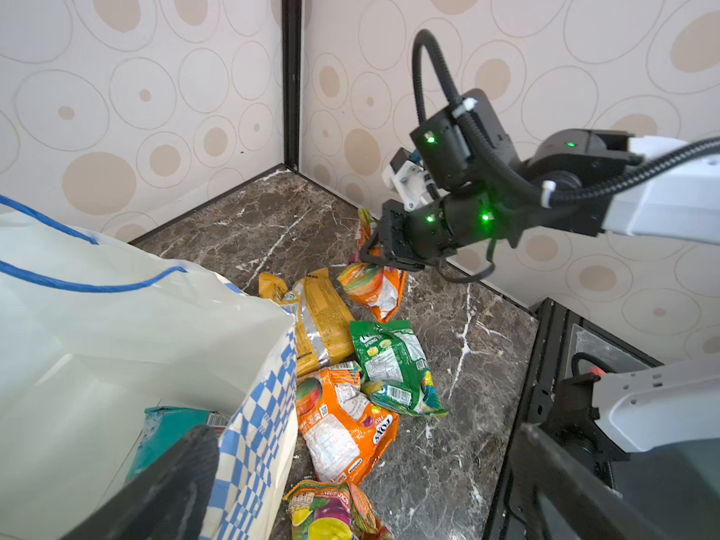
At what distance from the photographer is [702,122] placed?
15.65 inches

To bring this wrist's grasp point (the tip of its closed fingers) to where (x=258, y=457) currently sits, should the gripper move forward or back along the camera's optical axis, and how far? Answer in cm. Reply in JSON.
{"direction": "forward", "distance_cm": 12.9}

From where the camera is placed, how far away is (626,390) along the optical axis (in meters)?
0.32

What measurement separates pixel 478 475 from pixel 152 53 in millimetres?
776

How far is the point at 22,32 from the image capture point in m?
0.37

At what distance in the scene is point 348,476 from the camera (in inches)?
14.70

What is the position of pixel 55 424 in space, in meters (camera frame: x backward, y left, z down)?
(-0.360, 0.358, 0.170)

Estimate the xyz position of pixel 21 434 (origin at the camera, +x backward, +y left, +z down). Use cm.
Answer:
(-32.3, 35.6, 16.2)

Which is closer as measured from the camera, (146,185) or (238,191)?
(146,185)

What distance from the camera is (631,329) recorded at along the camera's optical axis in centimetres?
59.3

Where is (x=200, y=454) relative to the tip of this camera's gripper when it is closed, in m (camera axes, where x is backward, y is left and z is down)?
(0.009, 0.047, -0.001)

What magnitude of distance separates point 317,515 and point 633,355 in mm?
660

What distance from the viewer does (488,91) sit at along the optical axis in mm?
520

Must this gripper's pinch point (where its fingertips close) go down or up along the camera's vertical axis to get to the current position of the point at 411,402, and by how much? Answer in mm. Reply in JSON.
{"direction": "down", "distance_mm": 121}

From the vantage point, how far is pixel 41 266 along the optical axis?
0.28 meters

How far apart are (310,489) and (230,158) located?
0.65m

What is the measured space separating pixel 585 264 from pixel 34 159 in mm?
923

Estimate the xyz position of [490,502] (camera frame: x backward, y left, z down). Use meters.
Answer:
(-0.399, -0.175, 0.290)

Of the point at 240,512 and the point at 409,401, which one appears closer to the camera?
the point at 240,512

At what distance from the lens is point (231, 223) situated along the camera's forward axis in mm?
644

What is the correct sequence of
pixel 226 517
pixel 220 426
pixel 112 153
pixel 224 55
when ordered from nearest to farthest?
pixel 226 517
pixel 220 426
pixel 112 153
pixel 224 55

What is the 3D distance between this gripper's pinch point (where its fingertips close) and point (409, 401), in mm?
350

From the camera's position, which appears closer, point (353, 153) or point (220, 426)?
point (220, 426)

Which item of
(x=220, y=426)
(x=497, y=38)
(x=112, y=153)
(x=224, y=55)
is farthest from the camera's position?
(x=224, y=55)

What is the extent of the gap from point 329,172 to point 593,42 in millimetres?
585

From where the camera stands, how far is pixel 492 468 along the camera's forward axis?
1.395 feet
